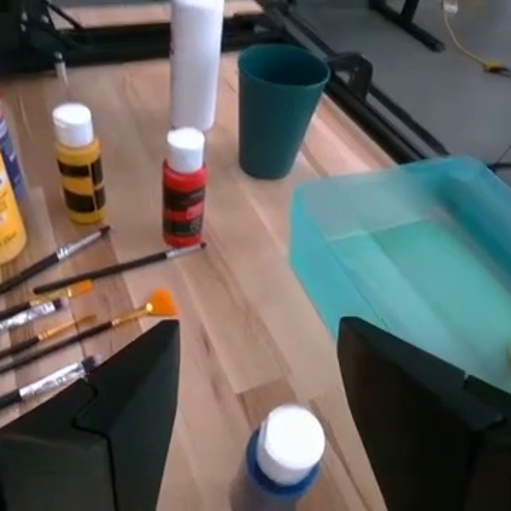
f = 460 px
Side to side, the width of the dark cup is about 67 mm.
The distance between the lens and the translucent green tray is 400 mm.
Lengthwise, the dark cup comes in at around 122 mm.
Of the dark cup and the red bottle, the one farther from the camera is the dark cup.
The camera sees the wooden table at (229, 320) at a depth of 346 mm.
